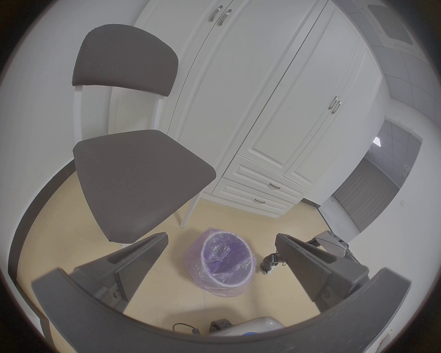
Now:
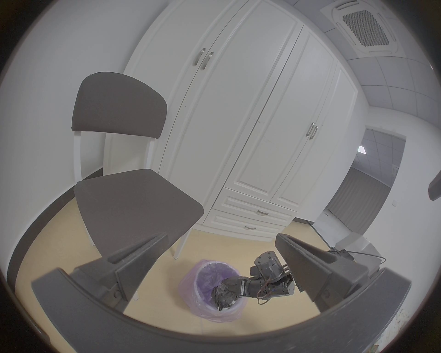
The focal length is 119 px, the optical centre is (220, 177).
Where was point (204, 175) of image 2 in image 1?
[217, 139]
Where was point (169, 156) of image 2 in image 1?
[179, 117]
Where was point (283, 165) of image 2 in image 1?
[302, 137]
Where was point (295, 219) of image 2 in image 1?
[303, 200]
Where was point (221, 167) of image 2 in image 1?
[236, 131]
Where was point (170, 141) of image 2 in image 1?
[181, 100]
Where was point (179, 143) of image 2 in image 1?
[190, 102]
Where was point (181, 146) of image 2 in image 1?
[192, 106]
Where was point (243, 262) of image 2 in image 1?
[250, 235]
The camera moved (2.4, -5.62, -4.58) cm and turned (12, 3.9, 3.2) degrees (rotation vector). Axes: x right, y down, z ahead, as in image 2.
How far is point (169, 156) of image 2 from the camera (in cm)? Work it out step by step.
Match in image 1: (179, 117)
Lens distortion: too large to triangulate
Depth by eye ≈ 62.8 cm
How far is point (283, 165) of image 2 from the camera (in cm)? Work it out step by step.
Match in image 1: (302, 137)
Lens distortion: too large to triangulate
Depth by eye ≈ 75.1 cm
